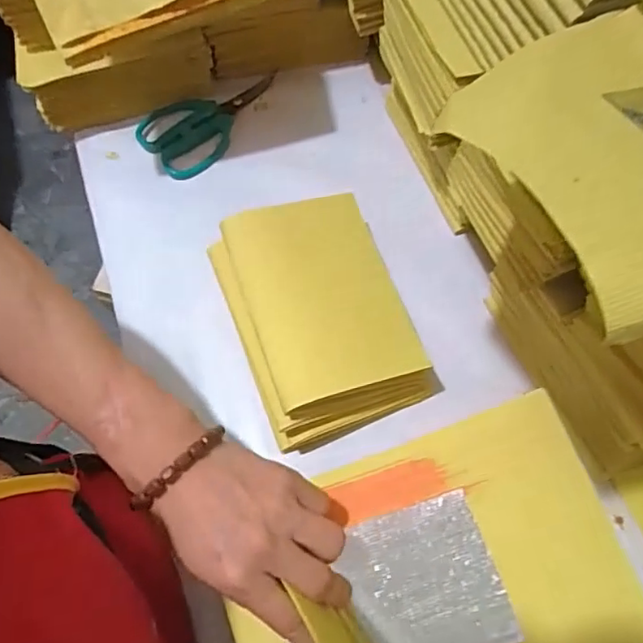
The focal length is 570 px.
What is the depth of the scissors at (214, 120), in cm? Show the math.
Opposite edges: (135, 130), (271, 84)
Physical span across the view ~ 14.2 cm
Span in pixels = sqrt((271 - 135)**2 + (130 - 84)**2) = 144 px
Distance from the camera = focal length * physical span / span in pixels = 570 * 14.2 / 144 = 56.2 cm
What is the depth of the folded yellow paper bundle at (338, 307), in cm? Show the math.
Opposite edges: (266, 206), (360, 427)
Physical span across the view ~ 18.4 cm
Span in pixels = sqrt((360 - 266)**2 + (427 - 206)**2) = 240 px
Distance from the camera = focal length * physical span / span in pixels = 570 * 18.4 / 240 = 43.7 cm
